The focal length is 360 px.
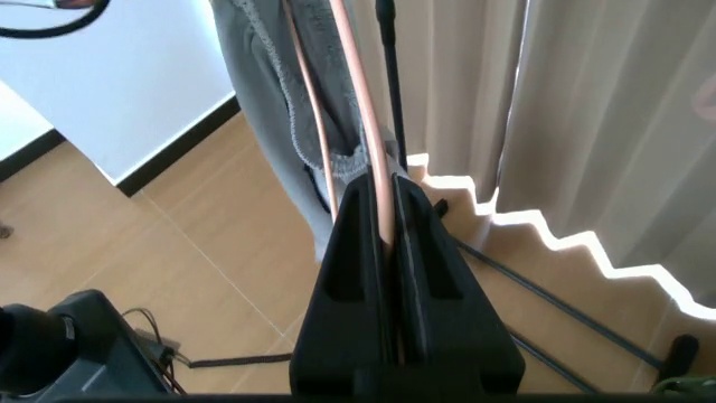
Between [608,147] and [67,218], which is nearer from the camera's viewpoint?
[608,147]

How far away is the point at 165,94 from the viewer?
1.601m

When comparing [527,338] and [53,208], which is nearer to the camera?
[527,338]

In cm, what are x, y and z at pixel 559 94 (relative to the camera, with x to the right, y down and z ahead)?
(44.1, -23.2, 78.2)

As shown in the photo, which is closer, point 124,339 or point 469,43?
point 124,339

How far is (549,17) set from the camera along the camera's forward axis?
0.672 meters

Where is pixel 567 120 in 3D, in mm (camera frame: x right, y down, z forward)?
(481, -185, 821)

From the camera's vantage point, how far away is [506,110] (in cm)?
89.6

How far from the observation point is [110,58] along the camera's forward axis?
1387 millimetres

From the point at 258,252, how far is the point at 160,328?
0.419 m

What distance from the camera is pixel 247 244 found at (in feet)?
4.428

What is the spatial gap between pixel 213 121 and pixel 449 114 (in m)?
1.202

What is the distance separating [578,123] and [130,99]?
1631 mm

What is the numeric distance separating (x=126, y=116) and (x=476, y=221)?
1474mm

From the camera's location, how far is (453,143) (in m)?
1.095

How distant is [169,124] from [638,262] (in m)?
1.858

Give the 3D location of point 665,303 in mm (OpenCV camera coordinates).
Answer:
(785, 258, 916)

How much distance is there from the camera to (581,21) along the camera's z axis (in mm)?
651

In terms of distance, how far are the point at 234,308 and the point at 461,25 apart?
1073 millimetres

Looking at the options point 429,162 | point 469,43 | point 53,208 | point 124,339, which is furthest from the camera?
point 53,208

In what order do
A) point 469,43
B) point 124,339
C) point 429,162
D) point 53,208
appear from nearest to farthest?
1. point 124,339
2. point 469,43
3. point 429,162
4. point 53,208

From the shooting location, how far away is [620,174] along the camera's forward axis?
892 mm

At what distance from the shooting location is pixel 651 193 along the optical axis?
865 mm
